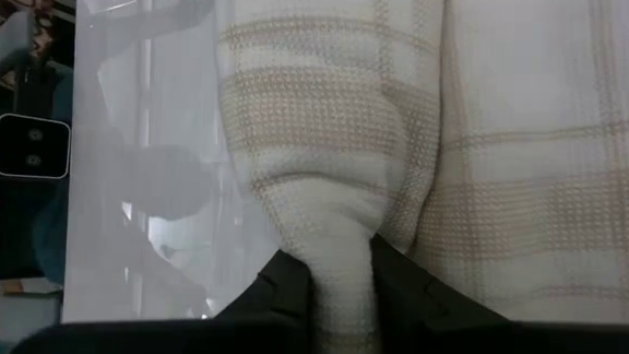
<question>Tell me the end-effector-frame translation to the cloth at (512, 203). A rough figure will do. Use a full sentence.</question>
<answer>Seen from the gripper's frame, the fingertips reach the cloth at (512, 203) by moving 49 millimetres right, 15 millimetres up and 1 millimetre back.</answer>
